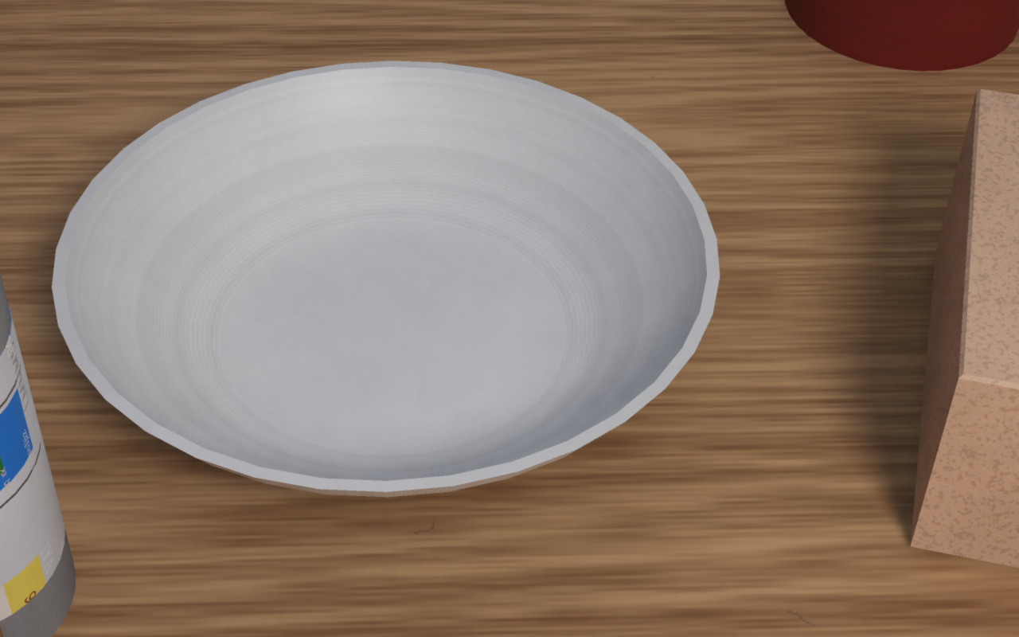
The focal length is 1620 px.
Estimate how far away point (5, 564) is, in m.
0.317
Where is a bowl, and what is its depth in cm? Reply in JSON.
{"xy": [385, 277], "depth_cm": 42.1}
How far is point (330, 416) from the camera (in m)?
0.383
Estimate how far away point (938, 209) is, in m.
0.453
